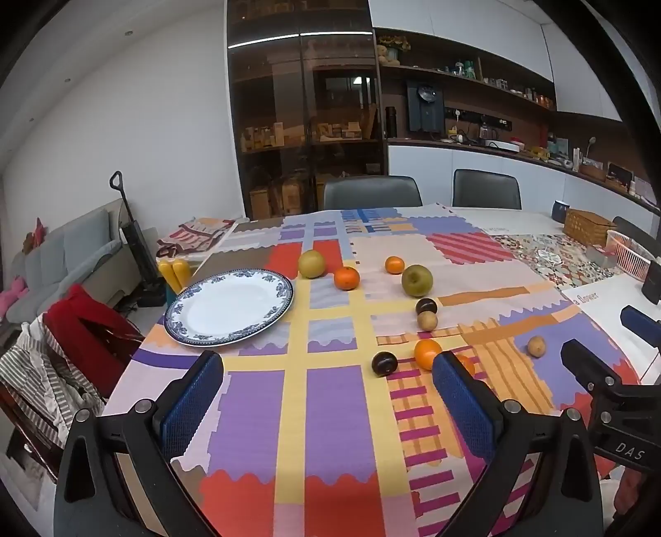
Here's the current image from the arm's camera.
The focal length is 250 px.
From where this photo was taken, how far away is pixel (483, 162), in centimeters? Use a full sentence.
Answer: The range from the camera to pixel (483, 162) is 119.5 cm.
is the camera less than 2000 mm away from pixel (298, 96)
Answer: Yes.
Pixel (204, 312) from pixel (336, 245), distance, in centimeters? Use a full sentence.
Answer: The Euclidean distance from pixel (204, 312) to pixel (336, 245) measures 32.6 cm.
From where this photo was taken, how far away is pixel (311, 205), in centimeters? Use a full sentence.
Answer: The z-distance from the camera to pixel (311, 205) is 148.5 cm.
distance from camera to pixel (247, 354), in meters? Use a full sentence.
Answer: The camera sees pixel (247, 354) at a depth of 0.299 m.
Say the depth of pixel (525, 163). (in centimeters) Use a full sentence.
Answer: The camera is separated from pixel (525, 163) by 117.2 cm.
